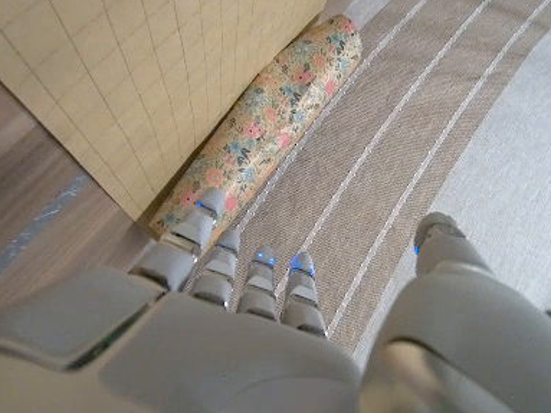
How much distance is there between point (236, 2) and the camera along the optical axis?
308 mm

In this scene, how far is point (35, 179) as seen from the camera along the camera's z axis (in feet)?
0.73

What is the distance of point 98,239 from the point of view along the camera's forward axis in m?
0.35

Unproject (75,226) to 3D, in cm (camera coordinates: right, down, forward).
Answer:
(-17.4, 1.8, 29.6)

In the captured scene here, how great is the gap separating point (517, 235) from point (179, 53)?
0.71m

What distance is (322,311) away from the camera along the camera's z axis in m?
0.53

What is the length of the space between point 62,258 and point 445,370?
34.7cm

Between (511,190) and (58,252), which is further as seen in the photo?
(511,190)

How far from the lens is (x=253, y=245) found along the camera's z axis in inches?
21.35

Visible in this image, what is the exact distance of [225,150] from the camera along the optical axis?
43.9 centimetres

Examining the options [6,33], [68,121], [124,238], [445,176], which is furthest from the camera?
[445,176]

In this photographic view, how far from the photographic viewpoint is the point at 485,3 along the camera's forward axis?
2.604 feet

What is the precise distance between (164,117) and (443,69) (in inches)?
25.94

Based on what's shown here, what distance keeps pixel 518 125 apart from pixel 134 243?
828 millimetres

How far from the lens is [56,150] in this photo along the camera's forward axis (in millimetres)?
223

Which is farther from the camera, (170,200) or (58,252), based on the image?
(170,200)

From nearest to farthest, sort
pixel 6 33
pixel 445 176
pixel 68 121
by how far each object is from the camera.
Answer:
pixel 6 33
pixel 68 121
pixel 445 176

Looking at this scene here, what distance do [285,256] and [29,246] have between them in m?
0.36

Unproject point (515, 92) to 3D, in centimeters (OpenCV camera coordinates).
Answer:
(57.0, -24.7, 74.0)

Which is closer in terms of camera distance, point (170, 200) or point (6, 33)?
point (6, 33)

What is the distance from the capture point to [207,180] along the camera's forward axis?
1.392ft

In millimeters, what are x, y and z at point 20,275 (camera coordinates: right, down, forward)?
(-203, 53, 271)

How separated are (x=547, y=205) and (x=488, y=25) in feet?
1.39
